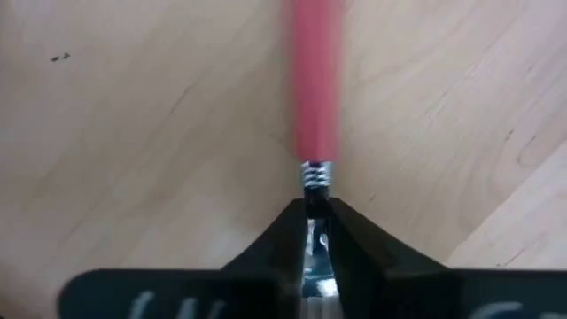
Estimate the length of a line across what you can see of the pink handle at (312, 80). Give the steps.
True size ≈ 1.8 cm
Edge pixels: (293, 80), (338, 80)
Size in the image = 338 - 293 = 45 px
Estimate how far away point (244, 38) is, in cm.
11.6
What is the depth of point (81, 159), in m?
0.124
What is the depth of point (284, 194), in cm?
12.3
